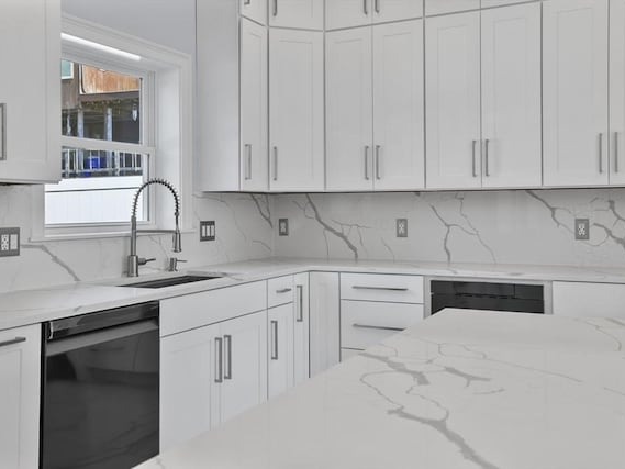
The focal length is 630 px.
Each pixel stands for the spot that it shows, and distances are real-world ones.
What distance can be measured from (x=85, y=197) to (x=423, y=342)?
2.26 metres

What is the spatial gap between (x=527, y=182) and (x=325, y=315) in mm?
1374

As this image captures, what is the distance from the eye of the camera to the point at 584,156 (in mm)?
3317

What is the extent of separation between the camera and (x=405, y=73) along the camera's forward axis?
3733mm

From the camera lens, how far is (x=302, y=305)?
12.1ft

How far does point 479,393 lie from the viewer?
100 cm

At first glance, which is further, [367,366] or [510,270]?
[510,270]

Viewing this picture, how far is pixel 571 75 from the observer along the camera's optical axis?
3.34 metres

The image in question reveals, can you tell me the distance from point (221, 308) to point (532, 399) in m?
2.14

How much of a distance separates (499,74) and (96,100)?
218cm

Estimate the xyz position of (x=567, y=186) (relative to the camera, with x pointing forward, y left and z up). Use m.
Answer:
(3.37, -1.37, 0.26)

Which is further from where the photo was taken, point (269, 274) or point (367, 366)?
point (269, 274)

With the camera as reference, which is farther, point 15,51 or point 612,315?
point 612,315

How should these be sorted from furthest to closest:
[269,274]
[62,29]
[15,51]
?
[269,274] > [62,29] > [15,51]

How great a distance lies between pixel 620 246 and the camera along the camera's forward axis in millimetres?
3597

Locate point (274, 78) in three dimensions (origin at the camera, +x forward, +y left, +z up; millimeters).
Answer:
(3850, 237, 960)

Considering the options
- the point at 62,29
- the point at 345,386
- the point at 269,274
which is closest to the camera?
the point at 345,386

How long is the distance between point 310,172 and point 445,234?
956mm

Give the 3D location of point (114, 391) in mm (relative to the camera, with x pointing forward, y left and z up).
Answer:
(2309, 729, -579)

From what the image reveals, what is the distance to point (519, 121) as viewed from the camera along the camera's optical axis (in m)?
3.46

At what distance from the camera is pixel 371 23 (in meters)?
3.83

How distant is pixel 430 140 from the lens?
145 inches

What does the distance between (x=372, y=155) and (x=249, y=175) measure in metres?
0.76
